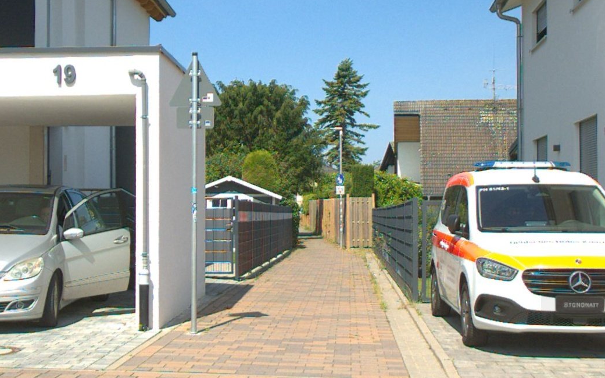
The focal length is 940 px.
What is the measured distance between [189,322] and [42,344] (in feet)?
7.60

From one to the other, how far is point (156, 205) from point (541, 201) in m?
5.08

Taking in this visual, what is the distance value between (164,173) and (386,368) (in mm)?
3874

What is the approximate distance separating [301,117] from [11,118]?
111ft

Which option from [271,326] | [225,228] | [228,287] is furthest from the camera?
[225,228]

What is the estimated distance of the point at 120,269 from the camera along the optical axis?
11.6 meters

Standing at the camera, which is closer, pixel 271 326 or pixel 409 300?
pixel 271 326

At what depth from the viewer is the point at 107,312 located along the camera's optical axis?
1187 cm

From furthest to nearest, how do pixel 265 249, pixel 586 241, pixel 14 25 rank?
pixel 265 249 → pixel 14 25 → pixel 586 241

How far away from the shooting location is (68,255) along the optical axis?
1092 cm

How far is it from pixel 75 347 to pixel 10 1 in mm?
7775

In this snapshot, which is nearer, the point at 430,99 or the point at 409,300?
the point at 409,300

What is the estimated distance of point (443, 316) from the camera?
12.0 metres

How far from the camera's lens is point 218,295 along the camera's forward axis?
48.4 feet

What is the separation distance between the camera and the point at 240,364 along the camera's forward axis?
26.5 ft

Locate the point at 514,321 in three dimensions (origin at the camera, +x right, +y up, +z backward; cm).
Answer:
(193, -116, -878)

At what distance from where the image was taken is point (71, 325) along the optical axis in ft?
34.4

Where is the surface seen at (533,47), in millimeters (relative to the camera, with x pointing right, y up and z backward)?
(4900, 2869, -20446)

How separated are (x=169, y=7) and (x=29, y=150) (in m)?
10.0

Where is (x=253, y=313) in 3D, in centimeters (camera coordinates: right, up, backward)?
(-65, -156, -1233)

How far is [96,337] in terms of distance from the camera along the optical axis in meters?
9.71

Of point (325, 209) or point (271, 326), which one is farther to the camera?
point (325, 209)

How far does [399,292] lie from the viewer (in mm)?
16199
